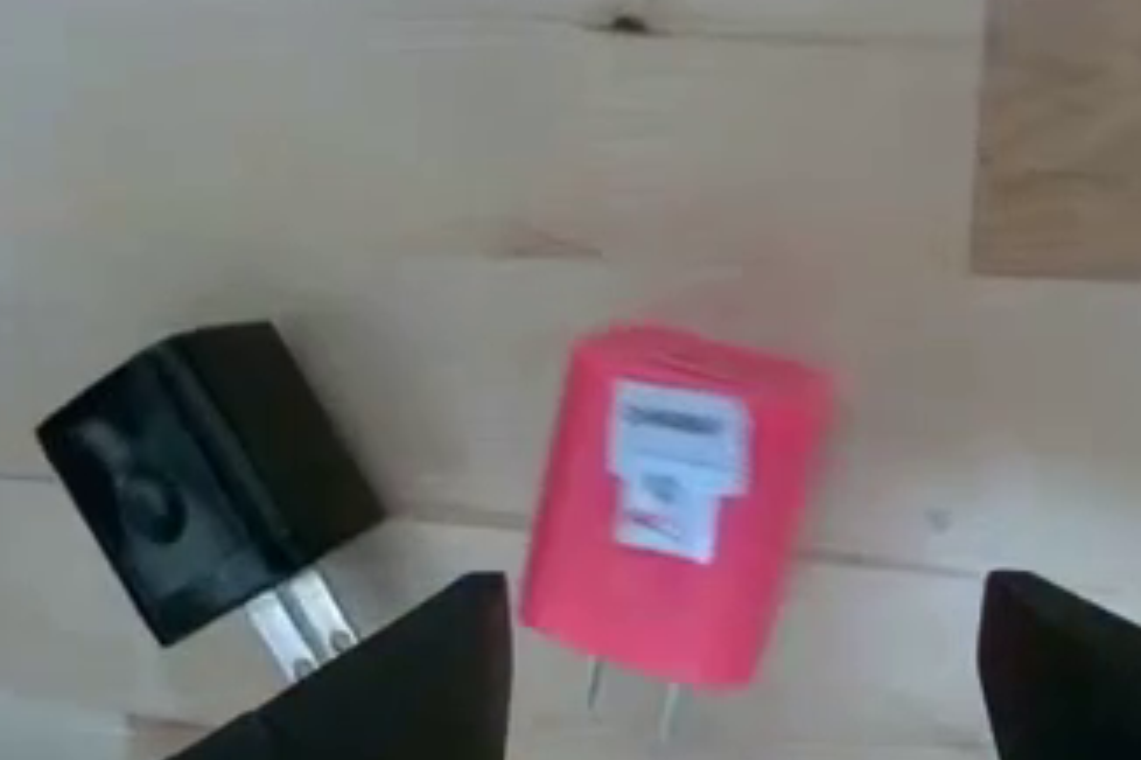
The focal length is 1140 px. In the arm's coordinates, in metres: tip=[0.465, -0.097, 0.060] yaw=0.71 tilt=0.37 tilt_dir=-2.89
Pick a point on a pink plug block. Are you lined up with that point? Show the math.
Pink plug block: at (694, 418)
Going straight down, the gripper lands at: (859, 484)
Gap right in the image ~ -0.015 m
Gap up in the image ~ 0.014 m
Image right, in the arm's axes = (cos(yaw), sin(yaw)) = (cos(0.71), sin(0.71)) = (0.758, 0.652)
Image up, in the arm's axes = (-sin(yaw), cos(yaw)) = (-0.652, 0.758)
Move = gap right * image right + gap up * image up = -0.015 * (0.758, 0.652) + 0.014 * (-0.652, 0.758) = (-0.020, 0.001) m
Target = tip + move = (0.465, -0.097) + (-0.020, 0.001) = (0.445, -0.096) m
Distance to move = sqrt((-0.020)**2 + 0.001**2) = 0.02002 m
Lined up (within 0.02 m)? 0.02002 >= 0.02, so no
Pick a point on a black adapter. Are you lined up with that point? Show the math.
Black adapter: at (197, 453)
Going straight down, the gripper lands at: (859, 484)
Gap right in the image ~ -0.087 m
Gap up in the image ~ 0.006 m
Image right, in the arm's axes = (cos(yaw), sin(yaw)) = (cos(0.71), sin(0.71)) = (0.758, 0.652)
Image up, in the arm's axes = (-sin(yaw), cos(yaw)) = (-0.652, 0.758)
Move = gap right * image right + gap up * image up = -0.087 * (0.758, 0.652) + 0.006 * (-0.652, 0.758) = (-0.070, -0.052) m
Target = tip + move = (0.465, -0.097) + (-0.070, -0.052) = (0.395, -0.149) m
Distance to move = sqrt((-0.070)**2 + (-0.052)**2) = 0.087 m
Lined up (within 0.02 m)? 0.087 >= 0.02, so no
